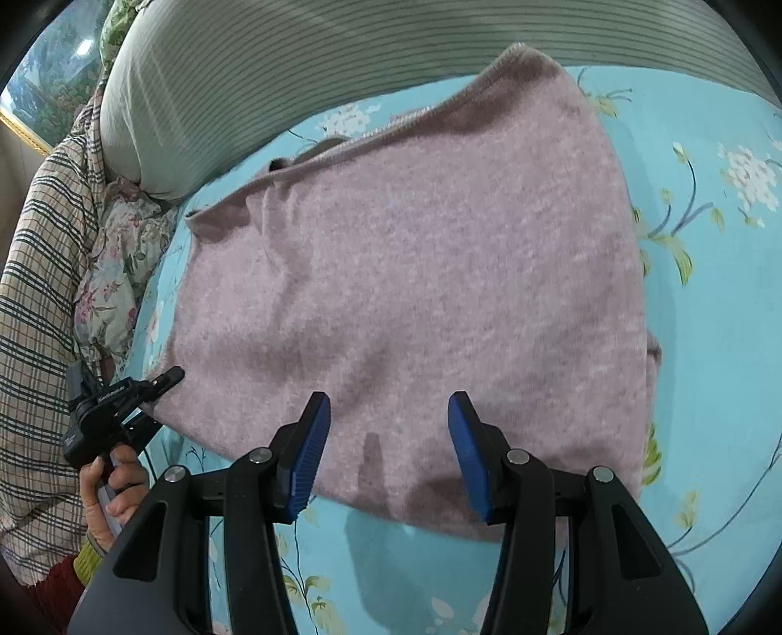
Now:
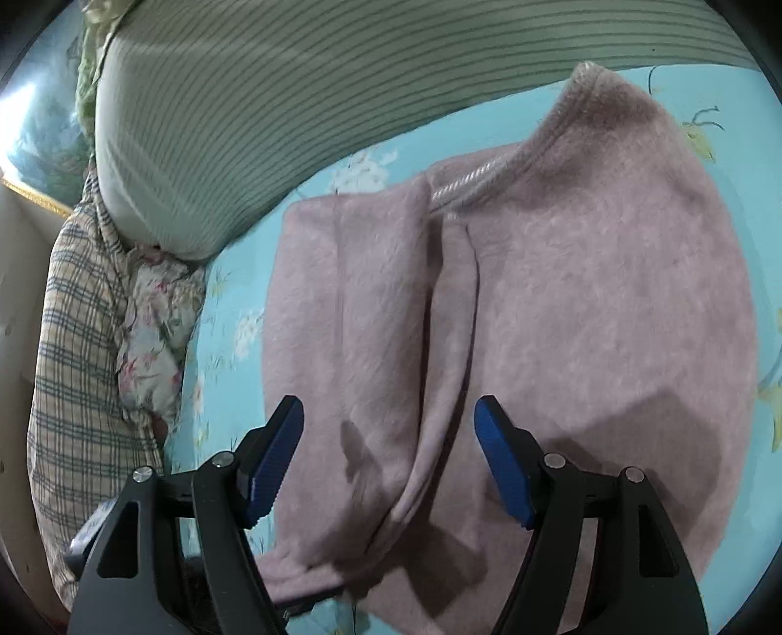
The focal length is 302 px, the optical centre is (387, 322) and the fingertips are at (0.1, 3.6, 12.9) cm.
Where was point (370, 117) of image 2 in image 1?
[364, 78]
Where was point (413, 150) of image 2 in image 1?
[393, 104]
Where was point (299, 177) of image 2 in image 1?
[292, 121]
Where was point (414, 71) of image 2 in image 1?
[405, 50]
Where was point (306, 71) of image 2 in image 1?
[323, 36]
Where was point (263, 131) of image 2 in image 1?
[273, 78]
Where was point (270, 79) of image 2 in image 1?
[293, 37]
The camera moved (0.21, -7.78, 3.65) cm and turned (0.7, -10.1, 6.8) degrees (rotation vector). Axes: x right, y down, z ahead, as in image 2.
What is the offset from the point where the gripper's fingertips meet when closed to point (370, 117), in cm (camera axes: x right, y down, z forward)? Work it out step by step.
Same point in image 1: (364, 78)
Lens distortion: too large to triangulate
Estimated depth: about 20.3 cm
Right of the camera: about -1.4 cm
Down from the camera: about -16.7 cm
Offset = (right, down, depth) - fingertips = (-1.4, -16.7, 20.3) - (0.1, 3.6, 12.9) = (-1.5, -20.3, 7.4) cm
Is that point where the fingertips would close? no
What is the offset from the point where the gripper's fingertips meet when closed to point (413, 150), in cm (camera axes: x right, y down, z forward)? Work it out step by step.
Same point in image 1: (393, 104)
Lens distortion: too large to triangulate
Estimated depth: about 19.0 cm
Right of the camera: about 1.9 cm
Down from the camera: about -12.3 cm
Offset = (right, down, depth) - fingertips = (1.9, -12.3, 19.0) - (0.1, 3.6, 12.9) = (1.8, -15.9, 6.1) cm
Is that point where the fingertips would close? no
